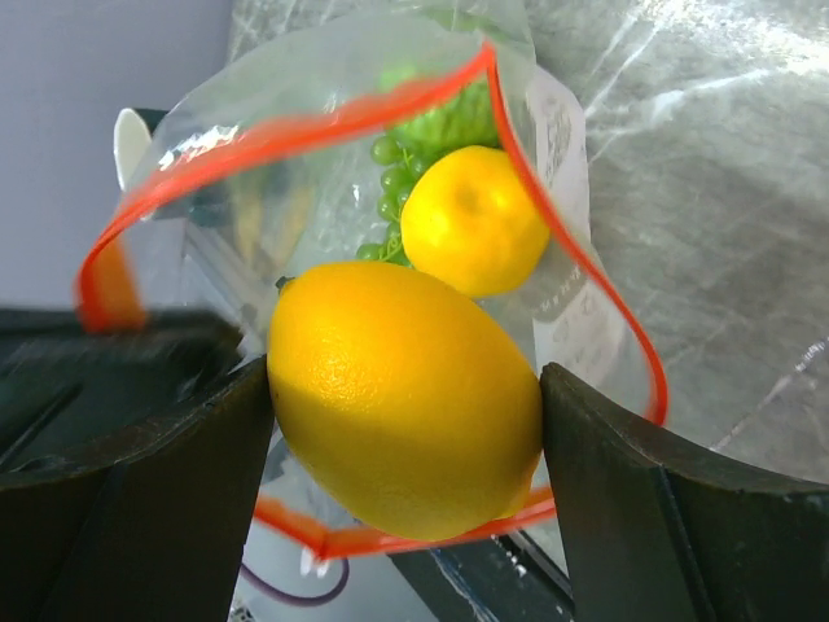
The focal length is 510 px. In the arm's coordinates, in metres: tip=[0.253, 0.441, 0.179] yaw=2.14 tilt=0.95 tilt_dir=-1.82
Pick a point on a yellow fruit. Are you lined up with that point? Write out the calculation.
Yellow fruit: pixel (407, 401)
Spot straight below the gripper: (406, 371)
Error right in the picture ~ 0.025 m
Error up in the picture ~ 0.005 m, after correcting for the viewing angle (in raw pixels, the point is below the landing spot)
Picture right, in the arm's axes = (cos(yaw), sin(yaw)) = (cos(2.14), sin(2.14)) = (-0.539, 0.842)
Picture up, in the arm's axes = (-sin(yaw), cos(yaw)) = (-0.842, -0.539)
Move = error right * picture right + error up * picture up = 0.025 * (-0.539, 0.842) + 0.005 * (-0.842, -0.539) = (-0.018, 0.018) m
Target = tip + move = (0.253, 0.441) + (-0.018, 0.018) = (0.235, 0.459) m
Length of the move = sqrt((-0.018)**2 + 0.018**2) = 0.025 m
Lined up (within 0.02 m)? 0.025 >= 0.02, so no
